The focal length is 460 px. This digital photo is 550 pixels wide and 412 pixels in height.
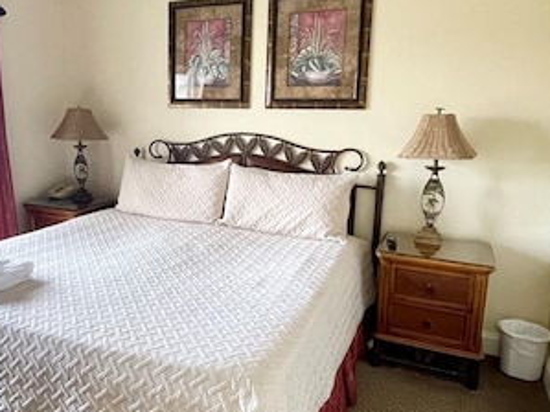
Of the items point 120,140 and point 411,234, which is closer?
point 411,234

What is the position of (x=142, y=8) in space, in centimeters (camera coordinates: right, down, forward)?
(-103, -150, 328)

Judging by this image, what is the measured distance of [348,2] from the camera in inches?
113

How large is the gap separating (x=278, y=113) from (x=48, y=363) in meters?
2.18

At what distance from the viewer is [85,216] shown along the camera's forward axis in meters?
3.05

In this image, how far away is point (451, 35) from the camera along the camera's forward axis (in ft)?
9.03

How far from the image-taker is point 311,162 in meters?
3.07

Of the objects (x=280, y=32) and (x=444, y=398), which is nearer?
(x=444, y=398)

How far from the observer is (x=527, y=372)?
8.93ft

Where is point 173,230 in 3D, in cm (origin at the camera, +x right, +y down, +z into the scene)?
(-65, 15, 276)

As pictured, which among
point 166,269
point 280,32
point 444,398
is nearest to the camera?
point 166,269

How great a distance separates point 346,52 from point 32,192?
8.54ft

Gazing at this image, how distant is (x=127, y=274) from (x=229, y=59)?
177 centimetres

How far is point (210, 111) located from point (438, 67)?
4.89 feet

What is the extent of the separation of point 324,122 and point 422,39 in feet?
2.38

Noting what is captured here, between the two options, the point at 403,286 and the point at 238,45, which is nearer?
the point at 403,286

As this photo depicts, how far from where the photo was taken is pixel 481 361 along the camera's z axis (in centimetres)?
287

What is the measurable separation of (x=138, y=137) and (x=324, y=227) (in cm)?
169

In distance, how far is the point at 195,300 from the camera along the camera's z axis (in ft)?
5.92

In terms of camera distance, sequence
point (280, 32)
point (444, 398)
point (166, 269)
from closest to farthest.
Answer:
point (166, 269)
point (444, 398)
point (280, 32)

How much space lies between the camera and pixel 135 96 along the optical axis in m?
3.42

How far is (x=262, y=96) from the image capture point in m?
3.14

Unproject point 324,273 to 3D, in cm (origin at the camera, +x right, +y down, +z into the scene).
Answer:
(20, 30, 217)
